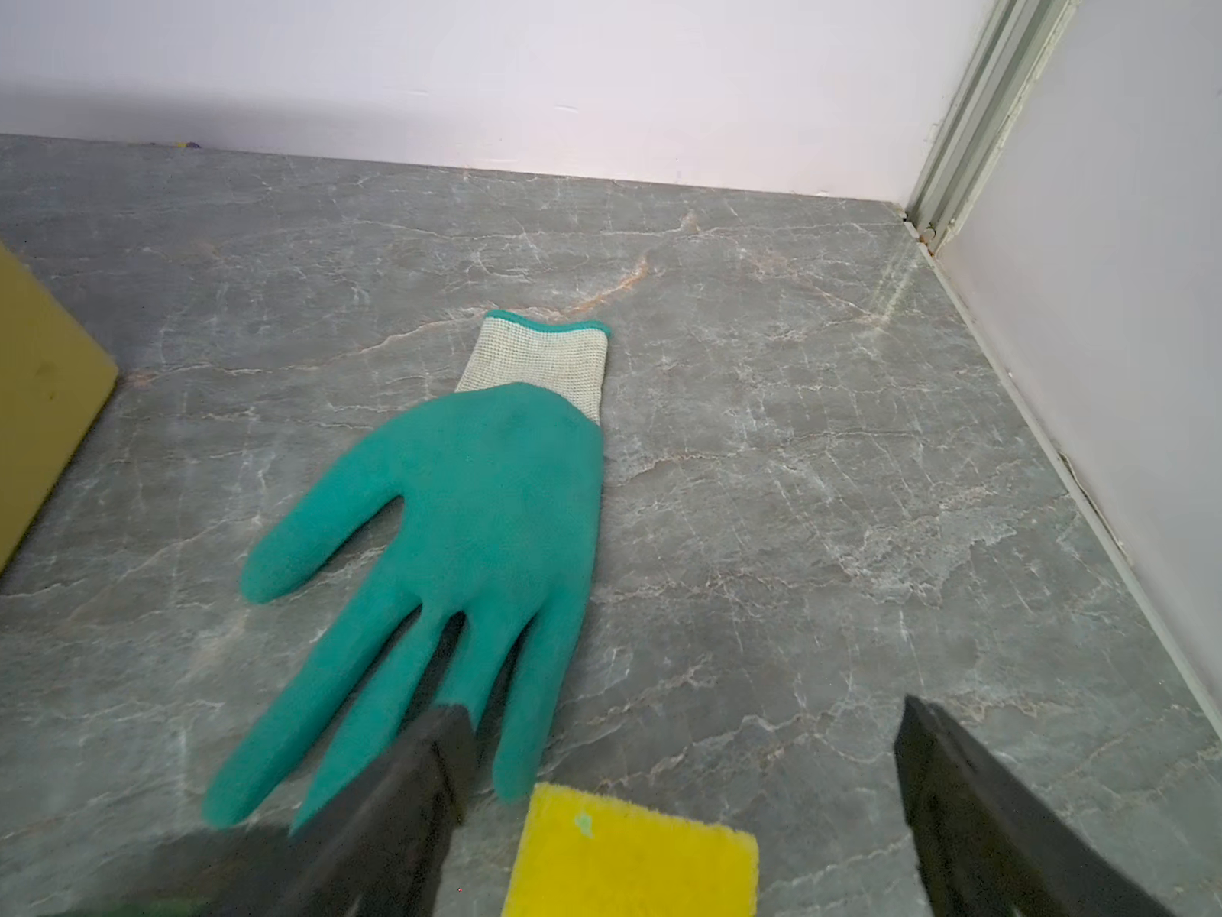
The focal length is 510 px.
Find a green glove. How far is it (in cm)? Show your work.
Pixel: (482, 539)
Edges: (253, 548), (586, 605)
Apparent size = √((586 − 253)² + (605 − 548)²) = 338 px
Actual size ≈ 12.0 cm
Distance from the camera = focal length × actual size ÷ apparent size = 510 × 12.0 ÷ 338 = 18.1 cm
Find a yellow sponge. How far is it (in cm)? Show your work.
Pixel: (632, 853)
Edges: (518, 849), (758, 849)
Apparent size = 758 − 518 = 240 px
Actual size ≈ 6.9 cm
Distance from the camera = focal length × actual size ÷ apparent size = 510 × 6.9 ÷ 240 = 14.7 cm
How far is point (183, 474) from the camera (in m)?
0.218
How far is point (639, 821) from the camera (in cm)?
15.0
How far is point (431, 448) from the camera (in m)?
0.212
